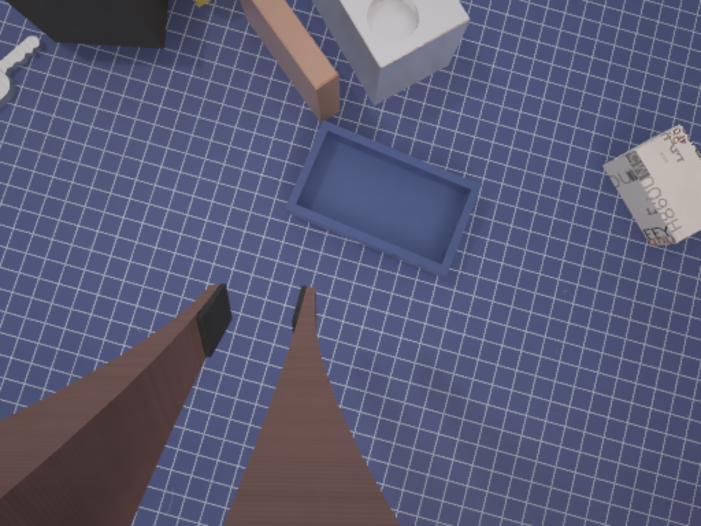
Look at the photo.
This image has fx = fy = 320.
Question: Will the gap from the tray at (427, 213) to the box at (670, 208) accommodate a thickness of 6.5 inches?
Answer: nope

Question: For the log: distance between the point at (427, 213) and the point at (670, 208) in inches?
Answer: about 4.9 inches

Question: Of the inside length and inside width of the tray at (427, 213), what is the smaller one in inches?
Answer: about 1.7 inches

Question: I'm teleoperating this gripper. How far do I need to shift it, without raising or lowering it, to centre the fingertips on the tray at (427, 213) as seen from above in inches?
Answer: about 2.7 inches

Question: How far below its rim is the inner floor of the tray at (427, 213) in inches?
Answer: about 0.3 inches

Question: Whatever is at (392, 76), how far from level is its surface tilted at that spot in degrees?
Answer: about 90 deg

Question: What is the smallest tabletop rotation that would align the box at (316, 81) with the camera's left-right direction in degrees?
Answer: about 55 deg

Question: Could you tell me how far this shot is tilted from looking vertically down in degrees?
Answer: about 4 deg

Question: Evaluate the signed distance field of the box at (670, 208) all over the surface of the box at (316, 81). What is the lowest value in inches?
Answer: about 6.0 inches

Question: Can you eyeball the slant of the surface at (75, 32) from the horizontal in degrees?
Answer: about 90 deg

